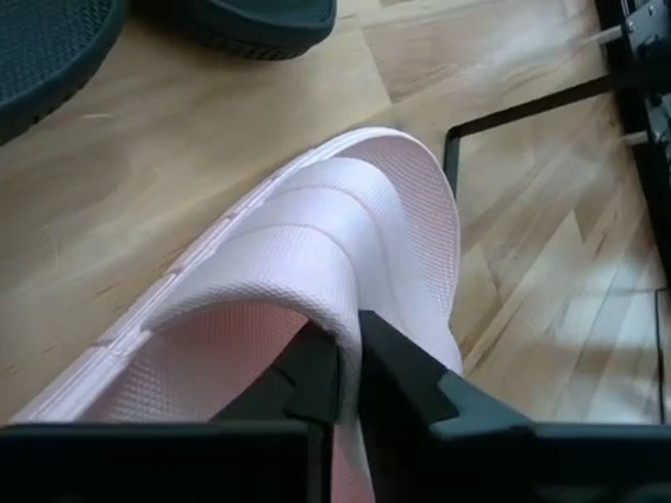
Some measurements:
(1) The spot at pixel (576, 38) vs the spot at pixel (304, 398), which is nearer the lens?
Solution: spot at pixel (304, 398)
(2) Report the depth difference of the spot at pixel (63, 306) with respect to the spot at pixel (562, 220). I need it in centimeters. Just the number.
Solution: -23.2
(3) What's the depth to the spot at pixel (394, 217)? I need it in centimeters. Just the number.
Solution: 17.2
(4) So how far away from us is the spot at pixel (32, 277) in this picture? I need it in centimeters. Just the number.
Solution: 11.5
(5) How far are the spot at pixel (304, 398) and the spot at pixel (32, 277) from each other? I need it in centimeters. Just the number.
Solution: 9.3
